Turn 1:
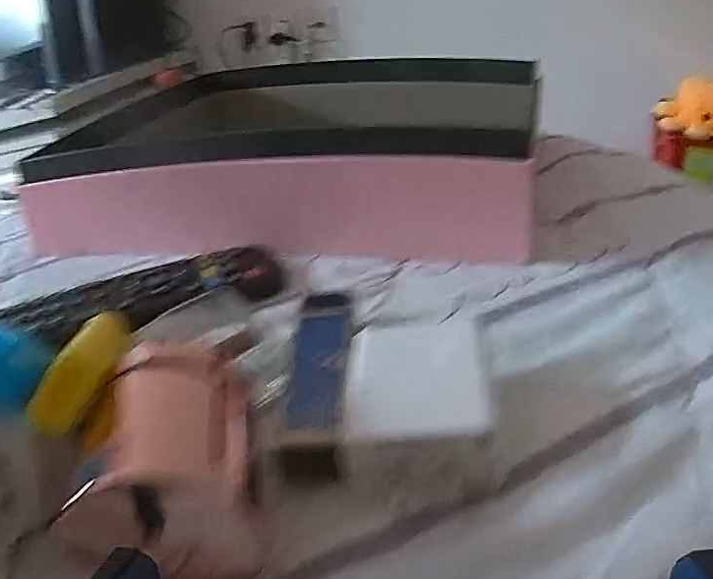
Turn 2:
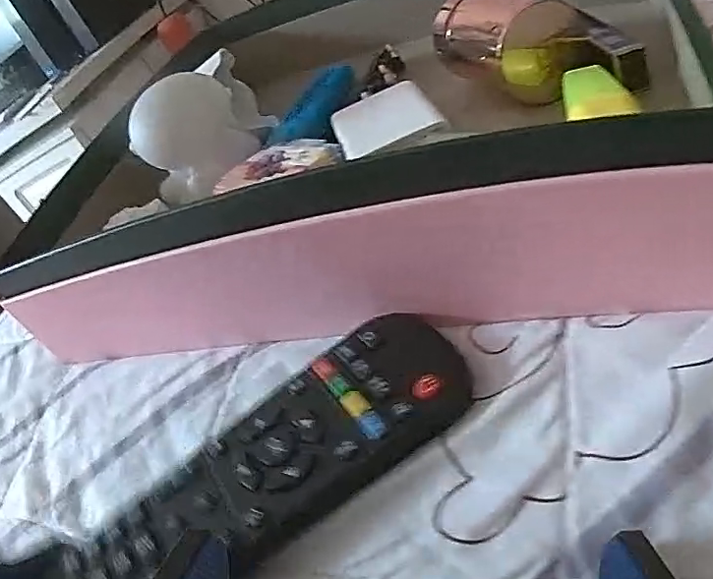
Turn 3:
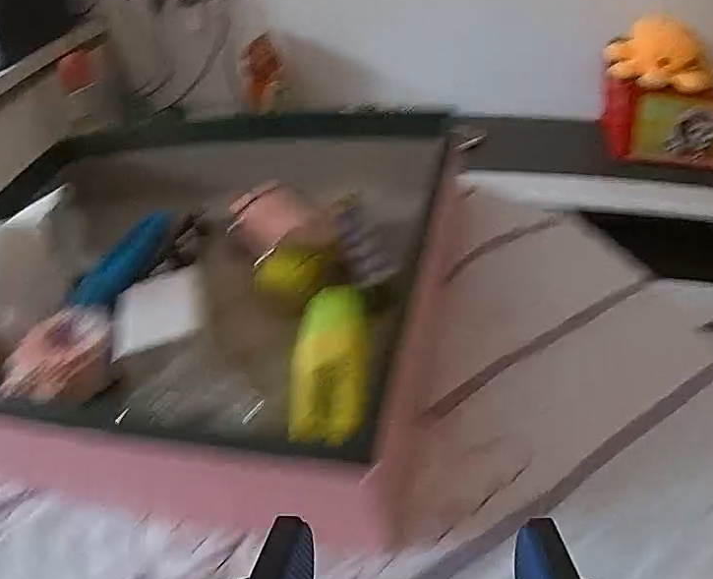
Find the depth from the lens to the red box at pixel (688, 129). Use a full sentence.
Measured from the camera, the red box at pixel (688, 129) is 965 mm away.
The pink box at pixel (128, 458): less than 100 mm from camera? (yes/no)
no
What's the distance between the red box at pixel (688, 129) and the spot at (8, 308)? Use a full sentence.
In the real scene, the red box at pixel (688, 129) and the spot at (8, 308) are separated by 1083 mm, point to point.
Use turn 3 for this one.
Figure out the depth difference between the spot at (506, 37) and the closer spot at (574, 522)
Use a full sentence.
Relative to the spot at (574, 522), the spot at (506, 37) is further back by 960 mm.
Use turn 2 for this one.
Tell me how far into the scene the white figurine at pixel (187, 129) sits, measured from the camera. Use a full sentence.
The camera sees the white figurine at pixel (187, 129) at a depth of 246 mm.
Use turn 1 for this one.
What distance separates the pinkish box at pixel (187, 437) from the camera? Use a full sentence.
From where the picture was taken, the pinkish box at pixel (187, 437) is about 132 mm away.
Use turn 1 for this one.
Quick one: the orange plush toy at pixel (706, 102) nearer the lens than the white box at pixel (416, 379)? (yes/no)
no
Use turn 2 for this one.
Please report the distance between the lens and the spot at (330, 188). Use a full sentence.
The distance between the lens and the spot at (330, 188) is 157 mm.
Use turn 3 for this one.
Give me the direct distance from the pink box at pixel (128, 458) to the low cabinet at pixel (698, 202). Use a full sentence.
Going straight from the pink box at pixel (128, 458) to the low cabinet at pixel (698, 202) covers 998 mm.
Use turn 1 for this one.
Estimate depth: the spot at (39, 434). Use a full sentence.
Seen from the camera, the spot at (39, 434) lies at a depth of 143 mm.
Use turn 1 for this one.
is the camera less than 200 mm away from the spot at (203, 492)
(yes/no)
yes
